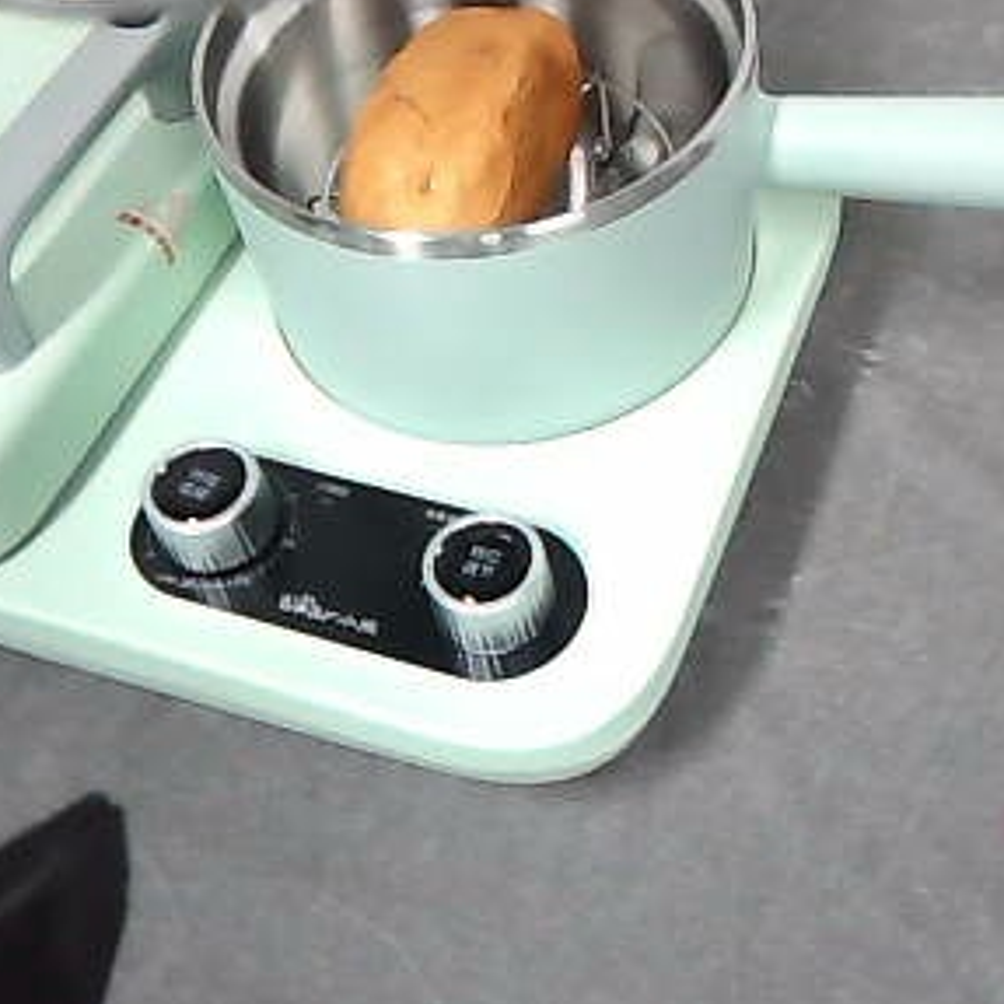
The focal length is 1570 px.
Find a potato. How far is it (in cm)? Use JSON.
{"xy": [463, 134], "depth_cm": 42.2}
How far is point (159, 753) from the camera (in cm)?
46.6
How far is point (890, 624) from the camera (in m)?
0.48
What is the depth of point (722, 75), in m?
0.44
